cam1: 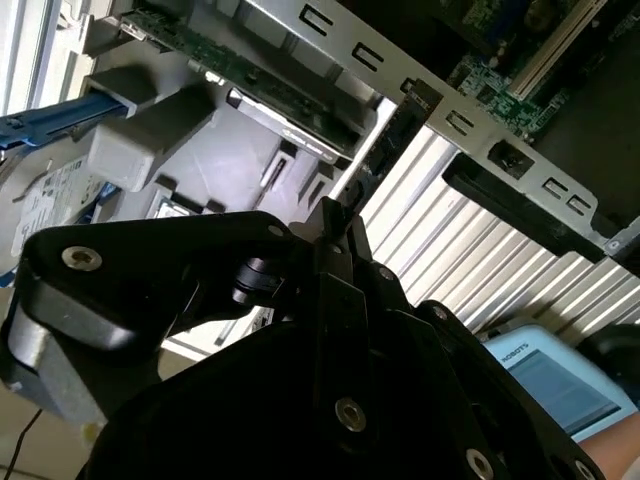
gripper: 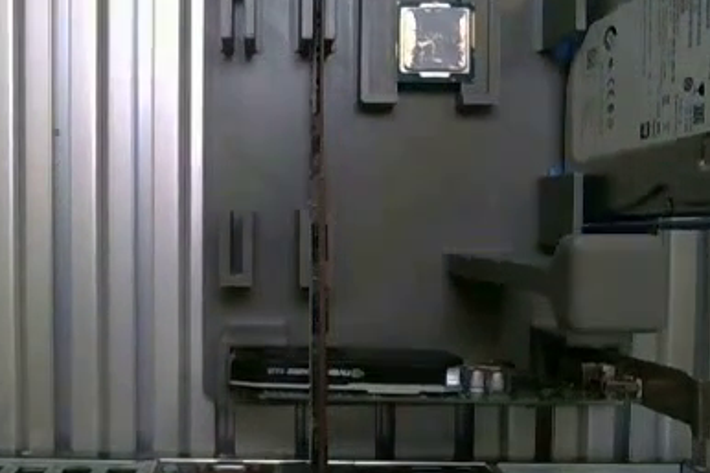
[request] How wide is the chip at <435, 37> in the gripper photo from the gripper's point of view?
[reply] about 34 mm
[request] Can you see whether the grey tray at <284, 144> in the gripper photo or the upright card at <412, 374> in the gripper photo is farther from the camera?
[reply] the grey tray
